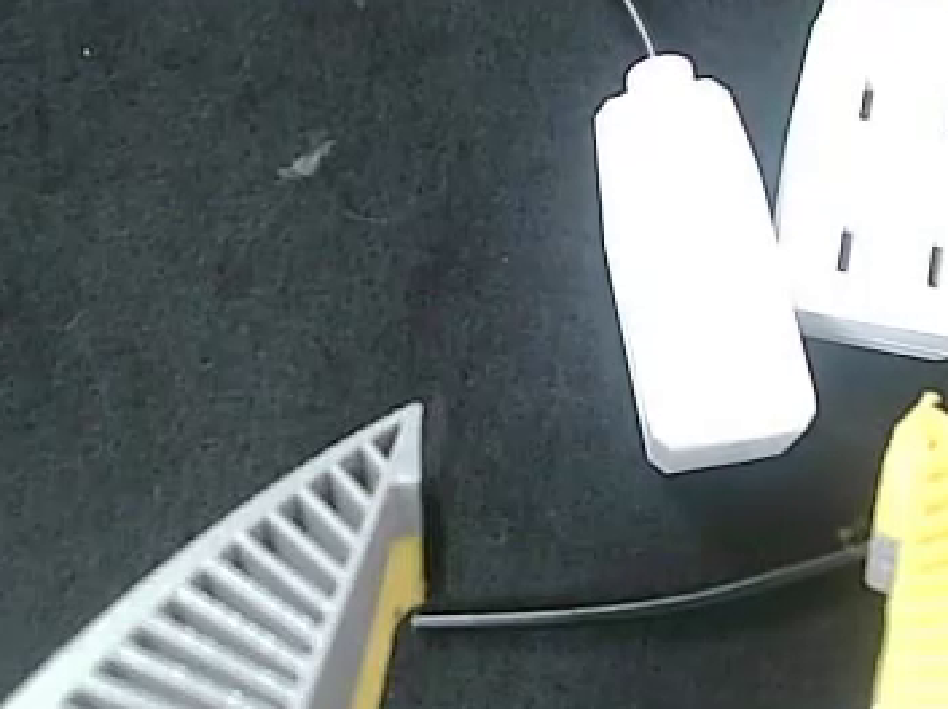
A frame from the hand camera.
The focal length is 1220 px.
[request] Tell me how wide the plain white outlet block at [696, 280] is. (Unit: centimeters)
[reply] Approx. 2.1 centimeters
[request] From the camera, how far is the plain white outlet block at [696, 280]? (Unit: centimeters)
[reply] Approx. 15.0 centimeters
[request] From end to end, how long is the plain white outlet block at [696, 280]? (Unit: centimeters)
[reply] Approx. 5.4 centimeters
